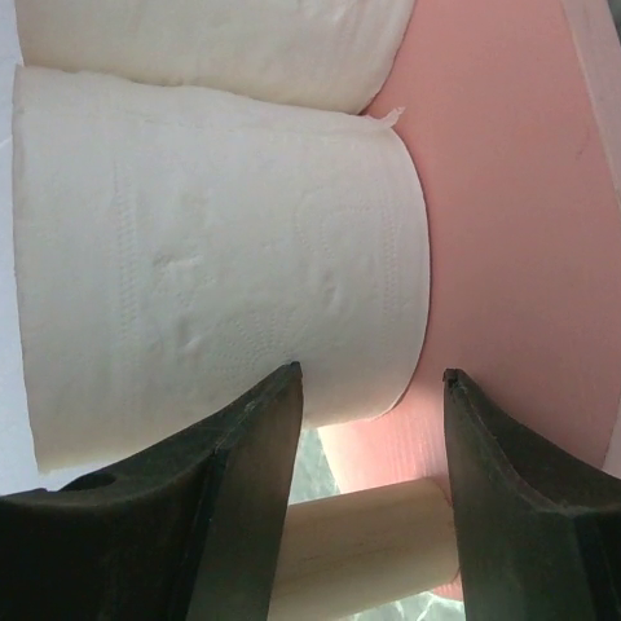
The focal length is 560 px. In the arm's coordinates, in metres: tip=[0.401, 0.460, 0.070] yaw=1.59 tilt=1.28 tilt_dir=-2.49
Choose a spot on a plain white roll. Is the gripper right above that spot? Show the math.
Plain white roll: pixel (219, 216)
Going straight down, the gripper lands at: (370, 378)
Gap right in the image ≈ 0.000 m
Gap up in the image ≈ 0.040 m
Image right, in the arm's axes = (cos(yaw), sin(yaw)) = (cos(1.59), sin(1.59)) = (-0.019, 1.000)
Image up, in the arm's axes = (-sin(yaw), cos(yaw)) = (-1.000, -0.019)
Move = gap right × image right + gap up × image up = 0.000 × (-0.019, 1.000) + 0.040 × (-1.000, -0.019) = (-0.040, -0.001) m
New position = tip + move = (0.401, 0.460) + (-0.040, -0.001) = (0.361, 0.459) m
Length of the move = √((-0.040)² + (-0.001)²) = 0.040 m
Lined up (within 0.02 m)? 0.040 ≥ 0.02, so no
